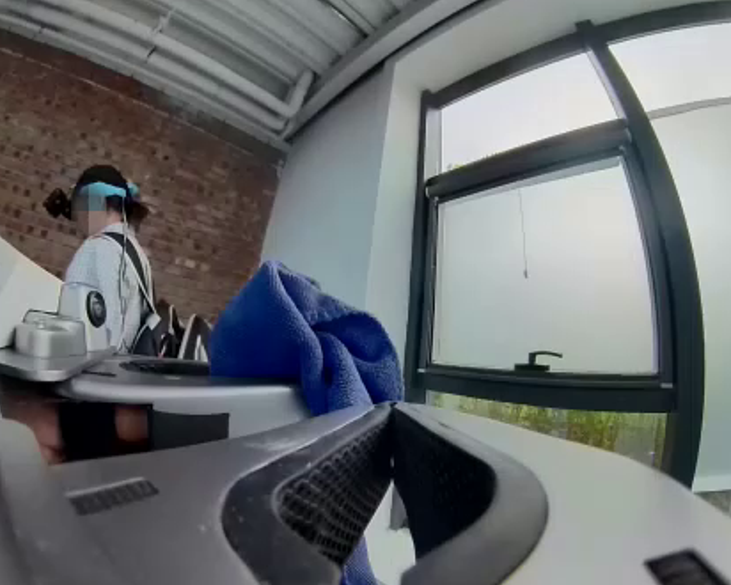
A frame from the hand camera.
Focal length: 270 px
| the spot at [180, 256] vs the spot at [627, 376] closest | the spot at [627, 376] |
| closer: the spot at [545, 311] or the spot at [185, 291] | the spot at [545, 311] |
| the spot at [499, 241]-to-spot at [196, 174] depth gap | 0.570 m |
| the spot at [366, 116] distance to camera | 1.199 m |
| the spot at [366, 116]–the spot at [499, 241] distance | 0.912 m |
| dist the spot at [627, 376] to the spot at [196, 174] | 2.334 m |
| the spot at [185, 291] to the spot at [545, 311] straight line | 1.846 m |
